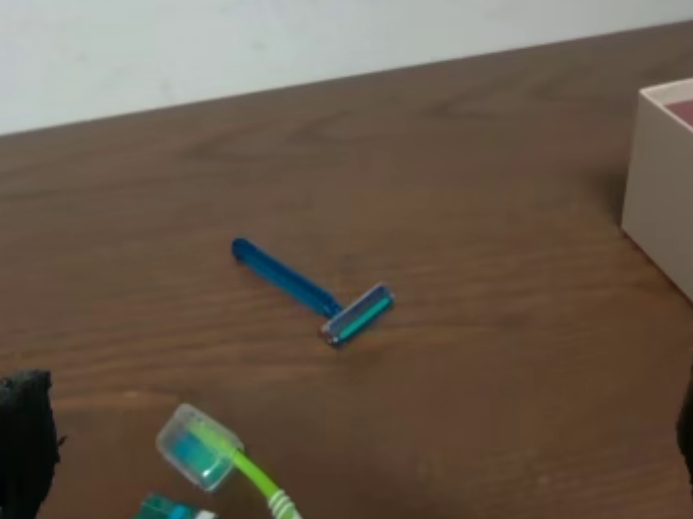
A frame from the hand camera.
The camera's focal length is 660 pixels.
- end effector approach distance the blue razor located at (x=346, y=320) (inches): 8
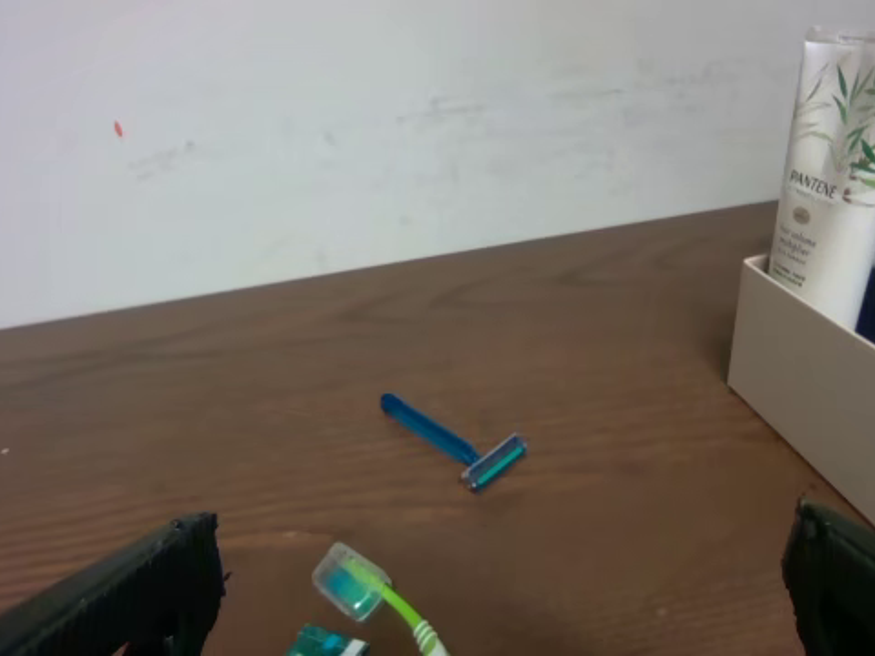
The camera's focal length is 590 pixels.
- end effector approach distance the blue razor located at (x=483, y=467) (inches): 8
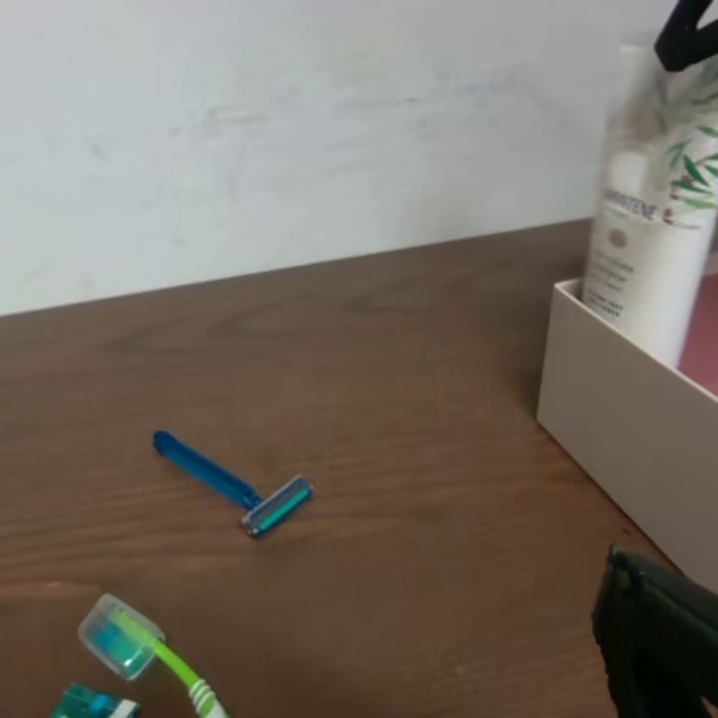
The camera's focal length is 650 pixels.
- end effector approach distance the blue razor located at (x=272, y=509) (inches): 8
